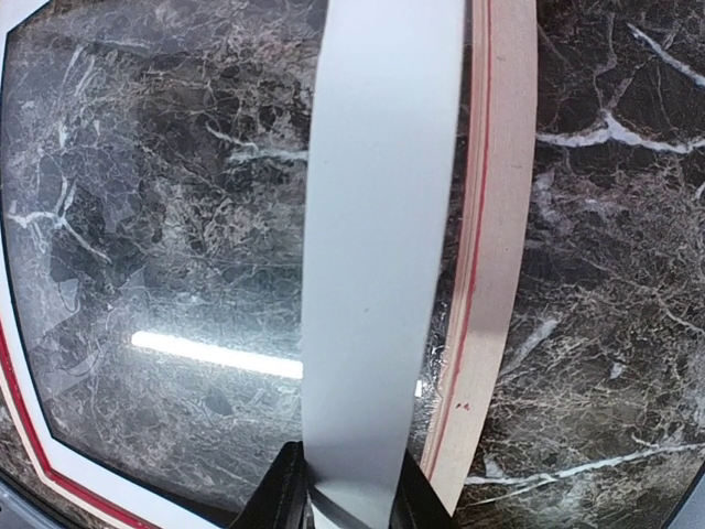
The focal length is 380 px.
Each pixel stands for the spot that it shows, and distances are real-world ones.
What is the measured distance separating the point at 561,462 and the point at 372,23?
19.9 cm

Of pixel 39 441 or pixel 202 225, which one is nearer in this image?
pixel 202 225

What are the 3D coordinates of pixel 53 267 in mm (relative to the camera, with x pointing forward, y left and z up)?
(184, 176, -1)

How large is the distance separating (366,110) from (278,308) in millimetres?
112

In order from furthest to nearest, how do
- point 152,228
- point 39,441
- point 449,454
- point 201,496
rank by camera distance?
point 39,441, point 201,496, point 152,228, point 449,454

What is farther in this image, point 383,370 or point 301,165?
point 301,165

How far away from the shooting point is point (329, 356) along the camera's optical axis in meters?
0.07

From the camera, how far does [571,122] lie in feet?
0.38

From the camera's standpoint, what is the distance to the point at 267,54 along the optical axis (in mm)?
133

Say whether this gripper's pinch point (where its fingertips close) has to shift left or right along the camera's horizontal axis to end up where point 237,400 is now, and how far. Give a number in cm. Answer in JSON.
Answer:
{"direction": "left", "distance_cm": 5.3}

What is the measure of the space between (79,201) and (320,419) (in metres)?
0.18

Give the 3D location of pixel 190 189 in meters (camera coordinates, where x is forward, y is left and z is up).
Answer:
(0.153, 0.066, 0.033)

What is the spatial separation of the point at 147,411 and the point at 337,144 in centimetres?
20.5

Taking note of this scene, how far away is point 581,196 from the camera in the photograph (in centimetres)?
12.3

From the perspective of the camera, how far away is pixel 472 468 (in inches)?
6.31

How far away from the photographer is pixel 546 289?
5.27 inches

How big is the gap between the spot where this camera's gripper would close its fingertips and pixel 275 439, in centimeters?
9.7

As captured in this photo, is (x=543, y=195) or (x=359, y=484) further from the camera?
(x=543, y=195)

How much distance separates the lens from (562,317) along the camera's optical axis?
0.14m

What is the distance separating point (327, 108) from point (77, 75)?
0.18 metres

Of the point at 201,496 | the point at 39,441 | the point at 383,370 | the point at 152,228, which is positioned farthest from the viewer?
the point at 39,441

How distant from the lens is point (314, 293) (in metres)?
0.07

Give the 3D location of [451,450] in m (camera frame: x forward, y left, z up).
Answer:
(0.137, -0.044, -0.075)

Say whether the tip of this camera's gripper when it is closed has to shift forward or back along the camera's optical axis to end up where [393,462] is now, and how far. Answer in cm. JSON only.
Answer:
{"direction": "back", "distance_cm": 2.1}

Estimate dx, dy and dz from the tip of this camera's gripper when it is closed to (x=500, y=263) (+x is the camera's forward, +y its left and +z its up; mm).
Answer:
(23, -51, 52)

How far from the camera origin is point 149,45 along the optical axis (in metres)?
0.14

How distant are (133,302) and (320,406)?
0.14 metres
